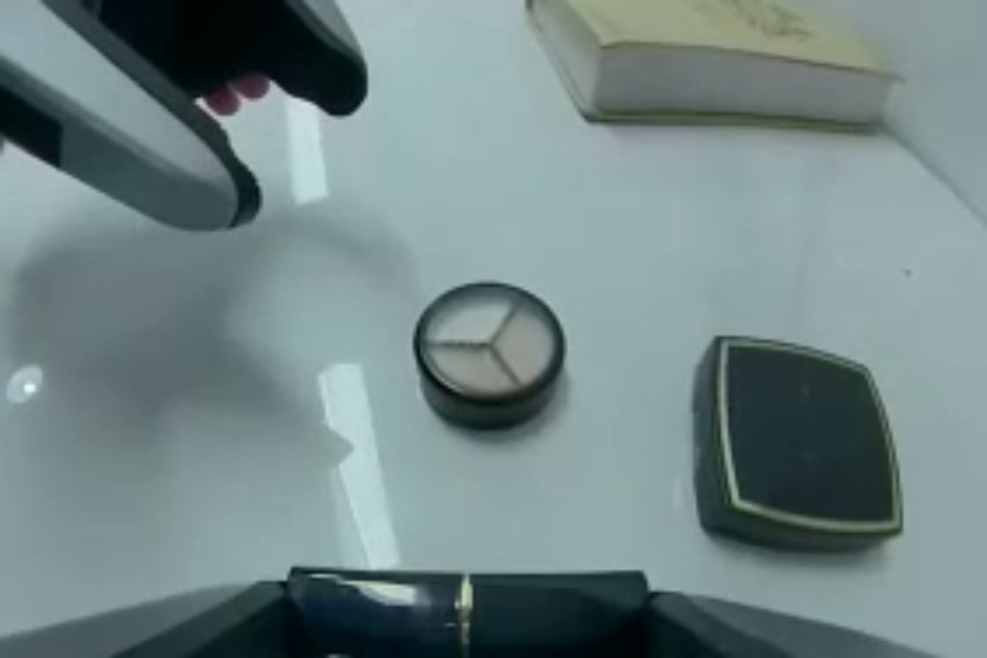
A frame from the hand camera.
### Which is at a greater distance from the camera, the black square compact at x=799, y=435 or the dark lipstick tube? Use a full sentence.
When the black square compact at x=799, y=435 and the dark lipstick tube are compared by camera distance, the farther is the black square compact.

### Not the length, the width: how wide is the round eyeshadow compact at x=491, y=351 (centimeters)? Use a full sentence.
From the image, the width of the round eyeshadow compact at x=491, y=351 is estimated at 4.6 cm.

### Tell me the distance from the camera to the round eyeshadow compact at x=491, y=351. Use centimeters. Use a full sentence.
The estimated depth of the round eyeshadow compact at x=491, y=351 from the camera is 16.8 cm.

